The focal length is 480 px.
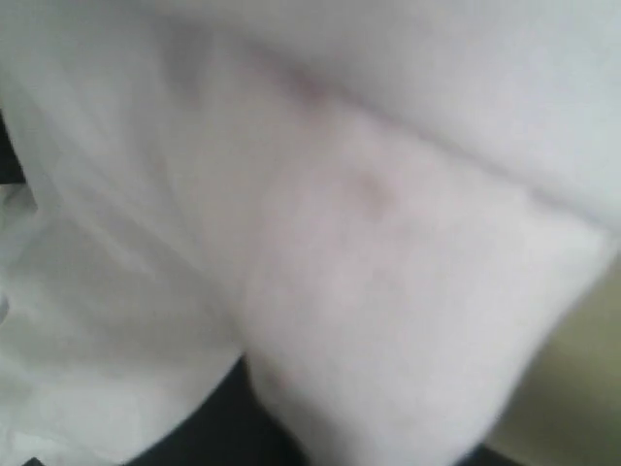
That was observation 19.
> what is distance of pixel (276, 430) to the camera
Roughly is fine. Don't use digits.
Seven centimetres.
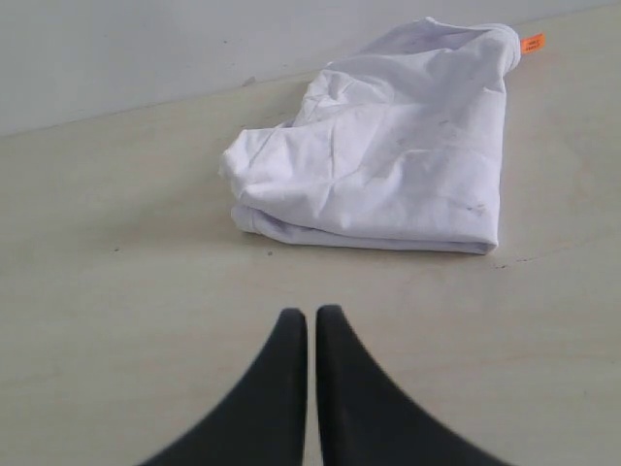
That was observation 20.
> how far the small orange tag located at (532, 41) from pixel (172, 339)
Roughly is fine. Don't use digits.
Forty-eight centimetres.
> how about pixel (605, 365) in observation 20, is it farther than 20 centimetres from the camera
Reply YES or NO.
YES.
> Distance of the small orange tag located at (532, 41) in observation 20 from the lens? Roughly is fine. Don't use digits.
Fifty-three centimetres.
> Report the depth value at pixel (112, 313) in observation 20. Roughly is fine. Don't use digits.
Thirty-nine centimetres.
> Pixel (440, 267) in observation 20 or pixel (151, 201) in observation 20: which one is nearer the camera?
Pixel (440, 267) in observation 20.
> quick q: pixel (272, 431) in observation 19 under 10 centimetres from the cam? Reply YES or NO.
YES.
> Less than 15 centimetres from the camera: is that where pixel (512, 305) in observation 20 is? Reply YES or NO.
NO.
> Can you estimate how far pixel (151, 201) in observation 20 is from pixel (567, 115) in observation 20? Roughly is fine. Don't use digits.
Forty-one centimetres.
